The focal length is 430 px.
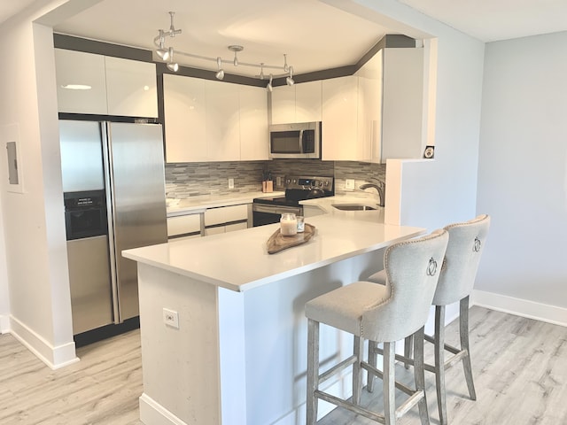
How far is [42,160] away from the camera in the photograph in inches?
109

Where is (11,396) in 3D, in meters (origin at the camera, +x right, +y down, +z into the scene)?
(-1.64, 1.10, 2.61)

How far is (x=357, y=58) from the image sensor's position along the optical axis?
401 cm

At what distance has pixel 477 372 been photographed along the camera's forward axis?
2832 mm

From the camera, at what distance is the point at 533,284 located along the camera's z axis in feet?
12.1

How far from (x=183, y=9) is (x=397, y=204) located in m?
1.80

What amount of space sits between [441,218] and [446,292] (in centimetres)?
118

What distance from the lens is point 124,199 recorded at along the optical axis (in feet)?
10.9

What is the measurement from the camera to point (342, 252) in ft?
6.90

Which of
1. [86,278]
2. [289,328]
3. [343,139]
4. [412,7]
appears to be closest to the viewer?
[289,328]

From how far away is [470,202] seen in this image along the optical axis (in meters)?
3.79

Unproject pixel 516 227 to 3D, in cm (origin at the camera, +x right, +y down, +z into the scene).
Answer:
(200, 13, 373)

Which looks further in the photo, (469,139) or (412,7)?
(469,139)

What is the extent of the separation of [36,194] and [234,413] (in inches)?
78.7

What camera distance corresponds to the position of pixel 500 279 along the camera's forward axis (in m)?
3.88

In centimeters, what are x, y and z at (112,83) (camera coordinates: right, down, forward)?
(-135, -102, 342)

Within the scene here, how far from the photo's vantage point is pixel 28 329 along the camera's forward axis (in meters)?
3.25

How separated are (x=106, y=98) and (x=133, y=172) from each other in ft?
2.04

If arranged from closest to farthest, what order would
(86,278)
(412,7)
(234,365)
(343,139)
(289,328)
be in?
(234,365), (289,328), (412,7), (86,278), (343,139)

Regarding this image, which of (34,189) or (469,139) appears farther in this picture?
(469,139)

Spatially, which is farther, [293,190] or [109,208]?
[293,190]

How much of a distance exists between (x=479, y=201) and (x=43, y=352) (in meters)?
3.70

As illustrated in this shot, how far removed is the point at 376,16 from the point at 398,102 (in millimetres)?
841
